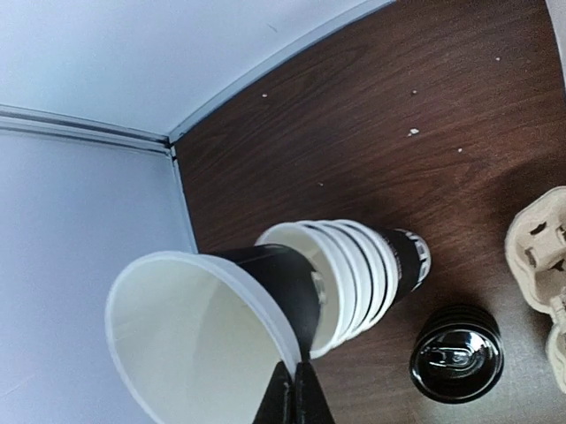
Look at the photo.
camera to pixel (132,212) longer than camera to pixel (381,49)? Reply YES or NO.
YES.
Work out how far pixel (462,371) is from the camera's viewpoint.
22.2 cm.
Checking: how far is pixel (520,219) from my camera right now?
21.0 cm.
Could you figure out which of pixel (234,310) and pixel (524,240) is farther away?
Pixel (524,240).
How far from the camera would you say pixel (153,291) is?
11.3 cm.
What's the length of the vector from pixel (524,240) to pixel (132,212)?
54.3 cm.
